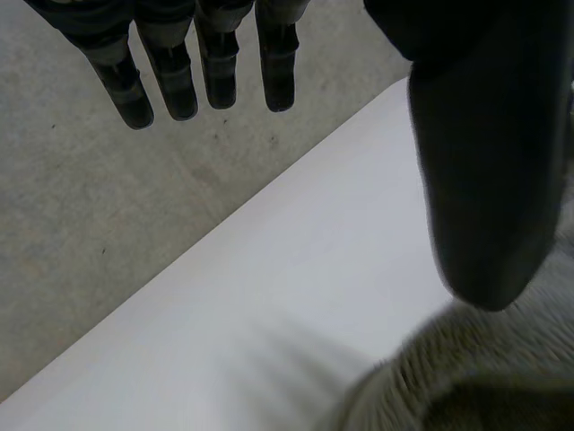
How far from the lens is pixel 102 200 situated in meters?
0.638

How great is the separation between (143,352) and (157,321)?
6.1 centimetres

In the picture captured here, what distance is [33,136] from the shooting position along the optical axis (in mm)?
576

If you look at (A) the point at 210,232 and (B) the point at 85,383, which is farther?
(A) the point at 210,232

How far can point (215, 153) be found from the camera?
2.435 feet

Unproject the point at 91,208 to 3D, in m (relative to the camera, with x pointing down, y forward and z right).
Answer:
(-0.018, 0.629, -0.354)

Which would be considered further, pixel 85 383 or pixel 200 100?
pixel 200 100

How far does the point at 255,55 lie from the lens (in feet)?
2.521

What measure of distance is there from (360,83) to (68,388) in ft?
2.939

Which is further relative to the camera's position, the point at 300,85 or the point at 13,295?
the point at 300,85

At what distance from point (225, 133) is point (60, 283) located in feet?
1.379

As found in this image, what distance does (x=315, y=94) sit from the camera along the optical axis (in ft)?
2.824

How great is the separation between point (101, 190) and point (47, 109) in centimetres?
15.5

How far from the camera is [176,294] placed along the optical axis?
22.68 inches

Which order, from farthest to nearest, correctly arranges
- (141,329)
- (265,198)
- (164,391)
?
(265,198) > (141,329) > (164,391)

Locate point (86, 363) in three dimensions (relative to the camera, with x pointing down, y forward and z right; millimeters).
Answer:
(220, 531, -307)

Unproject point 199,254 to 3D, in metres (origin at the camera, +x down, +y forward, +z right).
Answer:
(0.069, 0.673, -0.169)

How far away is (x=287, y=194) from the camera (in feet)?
2.310

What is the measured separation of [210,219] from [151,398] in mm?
418

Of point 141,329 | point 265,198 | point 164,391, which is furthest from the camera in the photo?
point 265,198

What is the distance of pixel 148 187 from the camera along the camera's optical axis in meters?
0.678

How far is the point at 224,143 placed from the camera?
2.460 ft

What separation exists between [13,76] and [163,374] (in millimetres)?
523
